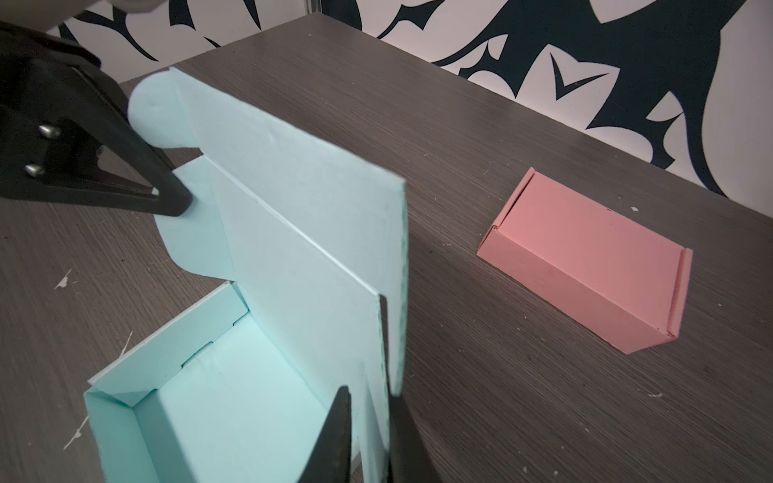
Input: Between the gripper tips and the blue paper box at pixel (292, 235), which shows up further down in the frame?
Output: The gripper tips.
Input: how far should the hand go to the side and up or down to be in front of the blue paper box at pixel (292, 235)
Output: Left 3.1 centimeters, up 4.5 centimeters.
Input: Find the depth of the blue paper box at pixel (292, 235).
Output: 10.3 centimeters.
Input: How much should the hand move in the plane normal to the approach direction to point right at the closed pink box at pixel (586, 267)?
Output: Right 18.4 centimeters, down 3.3 centimeters.
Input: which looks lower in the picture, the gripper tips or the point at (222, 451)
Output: The point at (222, 451).
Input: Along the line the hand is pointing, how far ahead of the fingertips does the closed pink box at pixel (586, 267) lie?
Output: 14.0 centimeters.
